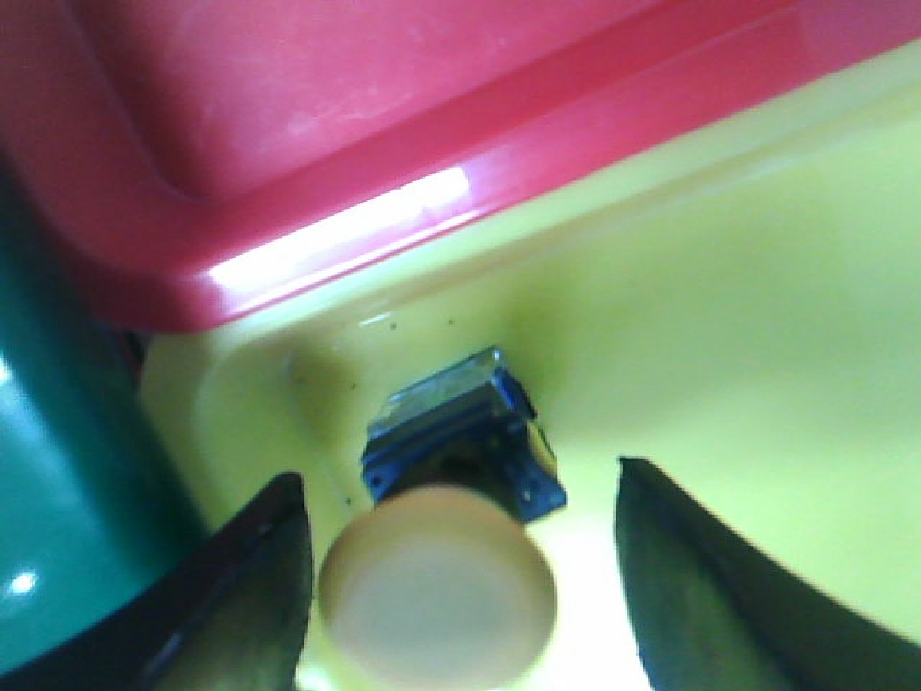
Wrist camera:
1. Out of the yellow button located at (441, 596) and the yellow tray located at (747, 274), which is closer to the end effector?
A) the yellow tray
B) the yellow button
B)
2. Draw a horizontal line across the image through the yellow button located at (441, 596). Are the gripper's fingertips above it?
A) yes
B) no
A)
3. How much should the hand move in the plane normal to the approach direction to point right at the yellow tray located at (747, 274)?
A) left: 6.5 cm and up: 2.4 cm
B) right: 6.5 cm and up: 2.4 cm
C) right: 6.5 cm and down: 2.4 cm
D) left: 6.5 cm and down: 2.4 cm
B)
